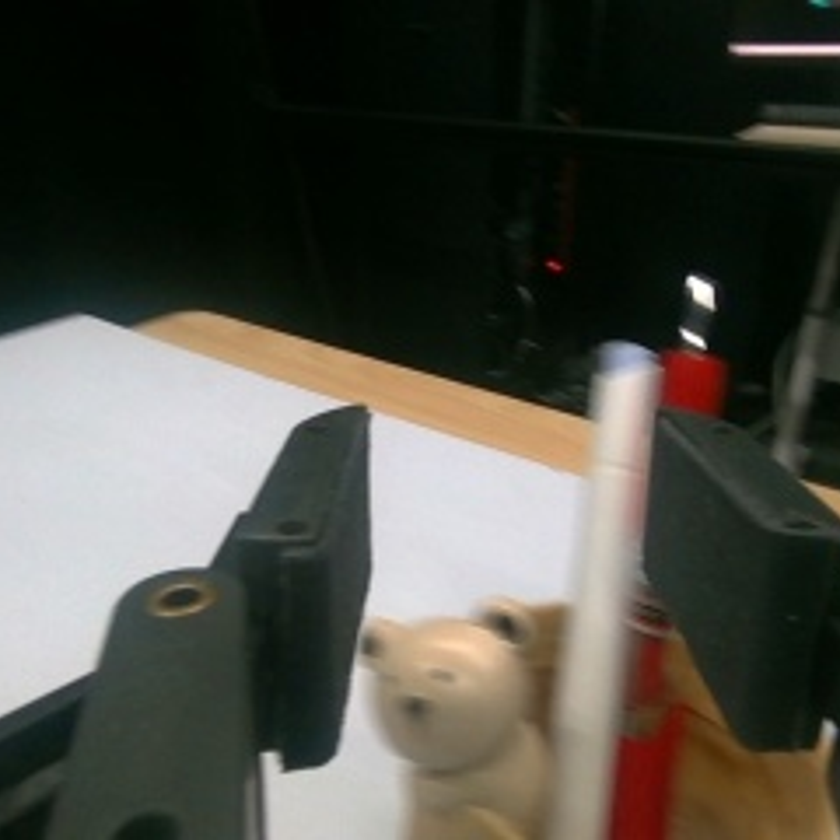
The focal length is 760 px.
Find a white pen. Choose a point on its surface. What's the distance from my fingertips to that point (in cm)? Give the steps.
Where the fingertips would meet: at (489, 464), depth ≈ 11.2 cm
White pen: at (607, 593), depth ≈ 15.9 cm
Ahead = object depth - fingertip depth = 15.9 - 11.2 = 4.7 cm
Right of the fingertips ≈ 2.8 cm
Down from the fingertips ≈ 3.0 cm
Distance = √(ahead² + right² + down²) = √(4.7² + 2.8² + 3.0²) = 6.2 cm
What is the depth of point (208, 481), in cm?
37.2
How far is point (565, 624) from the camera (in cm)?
16.8
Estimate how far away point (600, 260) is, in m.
2.078
